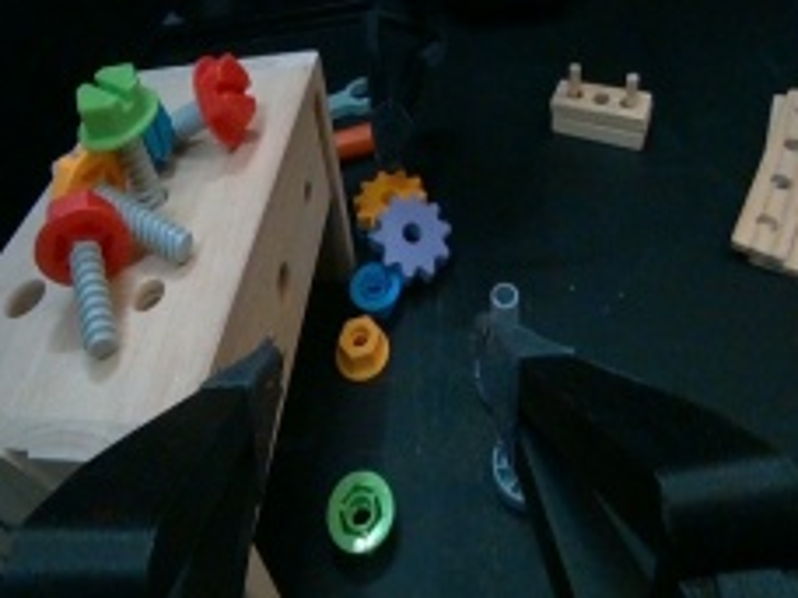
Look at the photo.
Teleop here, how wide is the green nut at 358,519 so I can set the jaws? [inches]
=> around 1.3 inches
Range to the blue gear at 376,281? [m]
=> around 0.374 meters
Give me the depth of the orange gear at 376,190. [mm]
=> around 416 millimeters
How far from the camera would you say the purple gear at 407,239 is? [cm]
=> around 39.7 centimeters
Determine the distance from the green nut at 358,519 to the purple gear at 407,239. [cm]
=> around 16.5 centimeters
